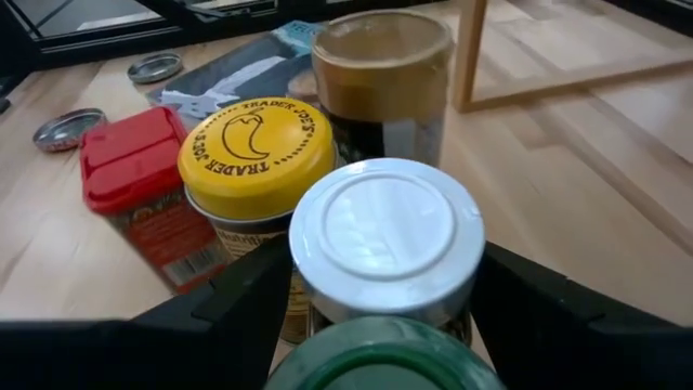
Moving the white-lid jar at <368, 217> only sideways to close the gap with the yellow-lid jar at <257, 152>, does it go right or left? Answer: left
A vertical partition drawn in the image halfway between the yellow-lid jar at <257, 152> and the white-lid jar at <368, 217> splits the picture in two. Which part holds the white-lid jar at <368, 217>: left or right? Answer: right
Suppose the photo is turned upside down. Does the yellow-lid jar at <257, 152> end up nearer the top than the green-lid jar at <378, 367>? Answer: no
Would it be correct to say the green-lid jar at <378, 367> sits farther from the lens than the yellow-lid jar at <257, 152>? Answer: no
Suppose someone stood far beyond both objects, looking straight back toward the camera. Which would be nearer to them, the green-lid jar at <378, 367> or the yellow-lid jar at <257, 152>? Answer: the yellow-lid jar
